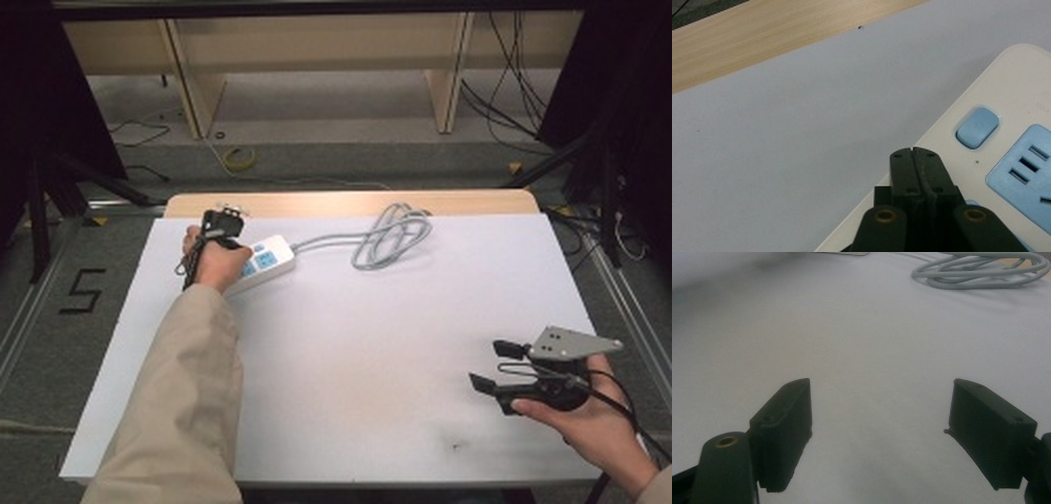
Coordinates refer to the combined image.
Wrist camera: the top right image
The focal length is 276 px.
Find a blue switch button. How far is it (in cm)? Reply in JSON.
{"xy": [978, 127], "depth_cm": 11.4}
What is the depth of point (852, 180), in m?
0.15
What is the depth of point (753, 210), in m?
0.15
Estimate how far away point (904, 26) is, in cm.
18.1
